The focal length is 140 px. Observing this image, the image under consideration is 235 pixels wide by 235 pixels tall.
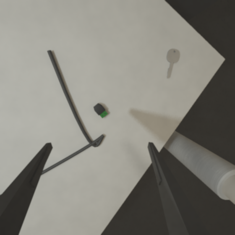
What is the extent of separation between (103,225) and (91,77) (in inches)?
13.69

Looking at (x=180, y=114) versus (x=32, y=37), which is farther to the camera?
(x=180, y=114)

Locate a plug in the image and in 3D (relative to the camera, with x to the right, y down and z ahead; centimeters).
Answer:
(100, 110), at (-3.2, -1.3, 25.6)

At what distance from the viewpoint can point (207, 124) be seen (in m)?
1.275

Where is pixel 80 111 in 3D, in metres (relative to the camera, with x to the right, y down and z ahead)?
(-0.070, -0.011, 0.261)

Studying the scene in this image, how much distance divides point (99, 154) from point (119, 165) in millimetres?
51

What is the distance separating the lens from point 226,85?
1211 millimetres

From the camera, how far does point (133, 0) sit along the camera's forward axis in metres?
0.232

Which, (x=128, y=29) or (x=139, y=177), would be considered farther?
(x=139, y=177)

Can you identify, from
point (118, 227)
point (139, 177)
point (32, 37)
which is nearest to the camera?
point (32, 37)

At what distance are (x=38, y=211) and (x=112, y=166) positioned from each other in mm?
186

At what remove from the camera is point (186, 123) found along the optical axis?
1.237 metres

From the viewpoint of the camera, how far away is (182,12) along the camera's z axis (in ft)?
1.989

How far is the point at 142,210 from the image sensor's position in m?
1.389

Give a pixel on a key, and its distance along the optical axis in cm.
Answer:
(172, 59), 26.2 cm

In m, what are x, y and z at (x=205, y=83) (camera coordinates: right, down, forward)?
(0.186, -0.071, 0.289)

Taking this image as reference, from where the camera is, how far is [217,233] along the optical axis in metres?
1.657

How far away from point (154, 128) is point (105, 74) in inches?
5.92

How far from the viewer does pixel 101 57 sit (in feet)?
0.802
